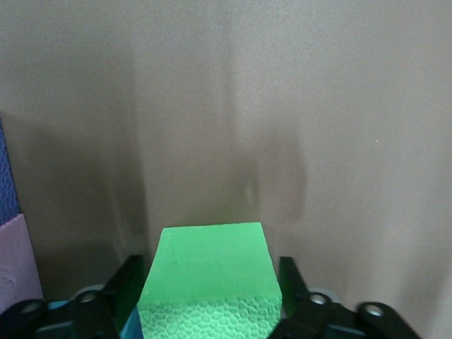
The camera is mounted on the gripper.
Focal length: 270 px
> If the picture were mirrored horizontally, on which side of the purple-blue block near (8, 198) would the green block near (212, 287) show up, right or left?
Left
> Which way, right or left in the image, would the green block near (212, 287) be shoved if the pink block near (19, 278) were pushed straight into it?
Right
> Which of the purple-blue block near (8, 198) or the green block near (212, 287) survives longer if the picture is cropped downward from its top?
The green block
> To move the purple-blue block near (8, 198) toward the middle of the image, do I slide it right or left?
Right
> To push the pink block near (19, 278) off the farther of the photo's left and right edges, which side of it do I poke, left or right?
Left
